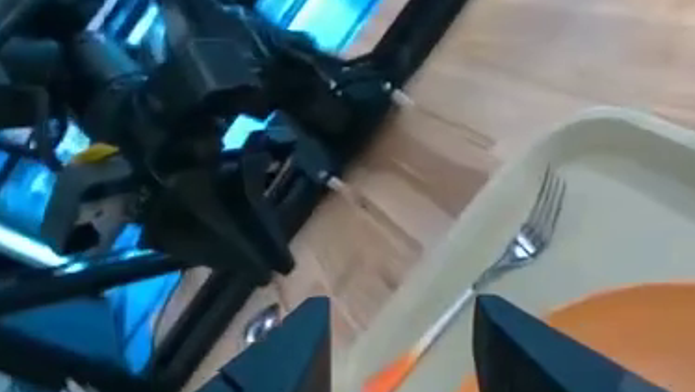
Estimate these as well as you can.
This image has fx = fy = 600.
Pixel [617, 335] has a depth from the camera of 11.8 in.
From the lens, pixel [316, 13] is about 124.4 in away.
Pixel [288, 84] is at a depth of 22.8 in.
